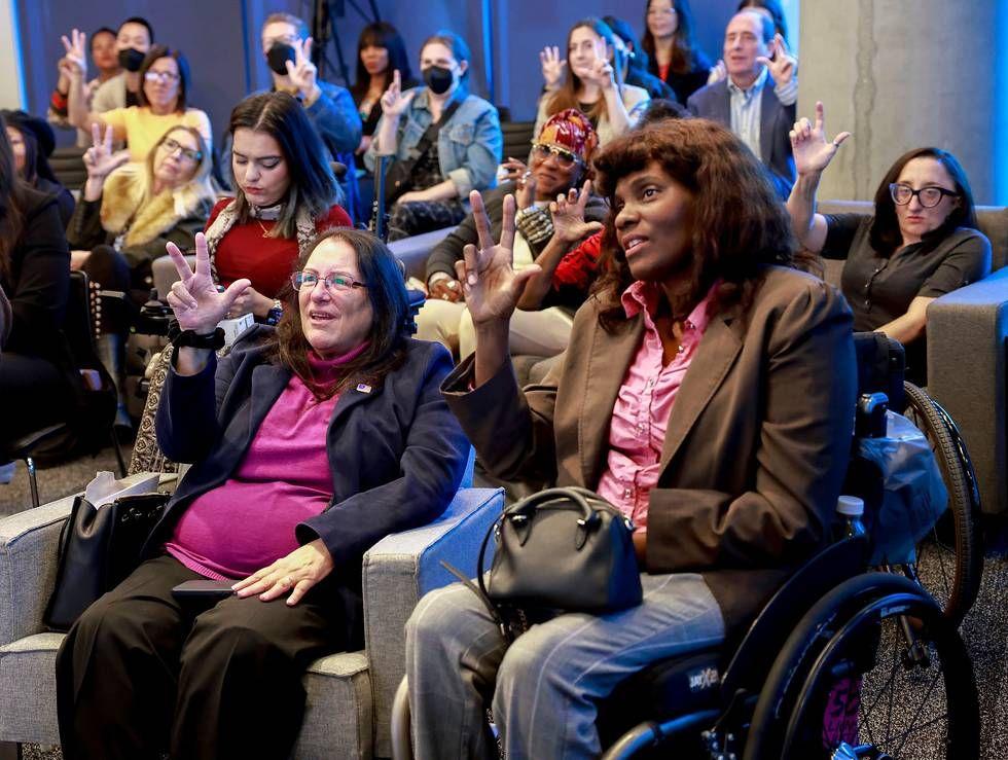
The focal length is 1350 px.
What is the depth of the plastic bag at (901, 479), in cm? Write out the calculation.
Edges: (894, 412), (912, 563)
Physical size ≈ 25.2 cm
Apparent size = √((912 - 894)² + (563 - 412)²) = 152 px
Depth = focal length × physical size / apparent size = 1350 × 25.2 / 152 = 223.8 cm
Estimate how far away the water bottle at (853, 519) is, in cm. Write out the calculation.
Edges: (849, 495), (852, 538)
Physical size ≈ 6.7 cm
Apparent size = √((852 - 849)² + (538 - 495)²) = 43 px
Depth = focal length × physical size / apparent size = 1350 × 6.7 / 43 = 210.3 cm
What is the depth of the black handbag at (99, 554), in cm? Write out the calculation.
Edges: (123, 496), (63, 632)
Physical size ≈ 28.2 cm
Apparent size = √((123 - 63)² + (632 - 496)²) = 149 px
Depth = focal length × physical size / apparent size = 1350 × 28.2 / 149 = 255.5 cm
